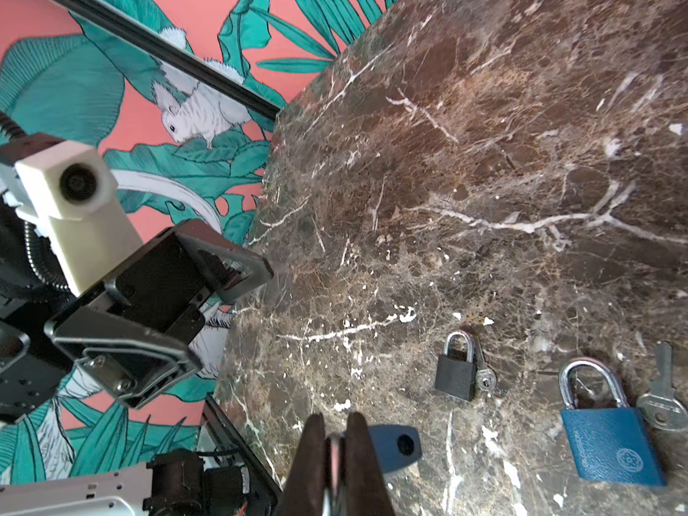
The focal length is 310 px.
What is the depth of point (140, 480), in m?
0.403
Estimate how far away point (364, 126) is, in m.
0.481
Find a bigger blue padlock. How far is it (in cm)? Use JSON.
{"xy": [613, 452], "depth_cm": 17.1}
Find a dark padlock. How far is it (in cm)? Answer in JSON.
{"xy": [456, 373], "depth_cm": 25.6}
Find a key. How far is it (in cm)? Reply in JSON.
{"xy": [665, 414], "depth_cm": 16.8}
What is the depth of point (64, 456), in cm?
61.5
